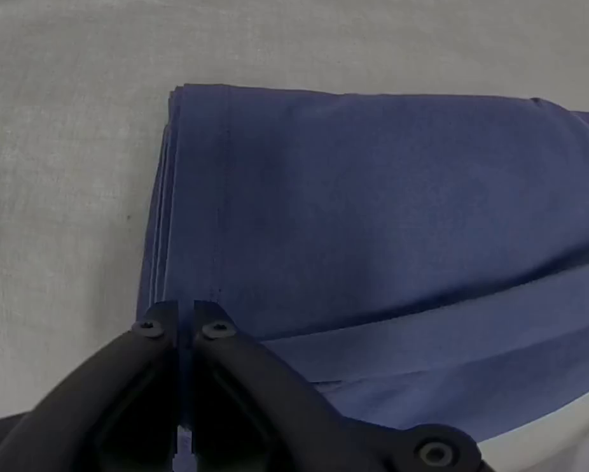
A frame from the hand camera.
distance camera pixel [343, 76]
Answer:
17.1cm
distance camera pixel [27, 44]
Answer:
13.6cm
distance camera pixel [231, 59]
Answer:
15.9cm
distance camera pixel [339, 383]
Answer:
13.9cm
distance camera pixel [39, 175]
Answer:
12.5cm
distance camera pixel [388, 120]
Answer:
16.2cm
